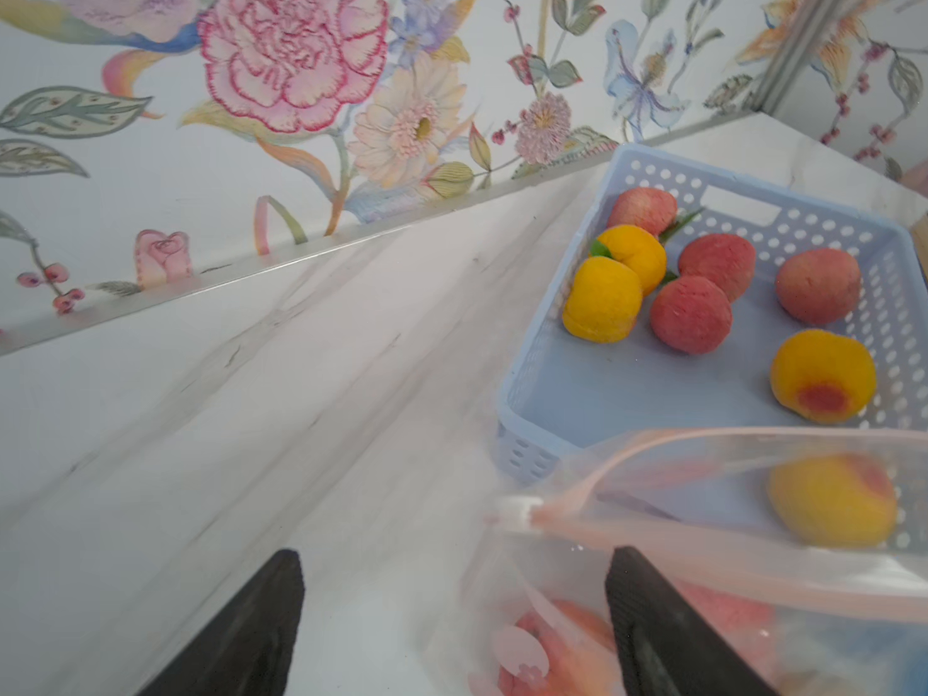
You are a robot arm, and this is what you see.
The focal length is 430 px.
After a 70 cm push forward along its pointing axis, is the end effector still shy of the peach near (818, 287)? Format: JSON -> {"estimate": false}
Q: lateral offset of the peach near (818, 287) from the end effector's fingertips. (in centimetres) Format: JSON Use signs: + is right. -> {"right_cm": 31.1}
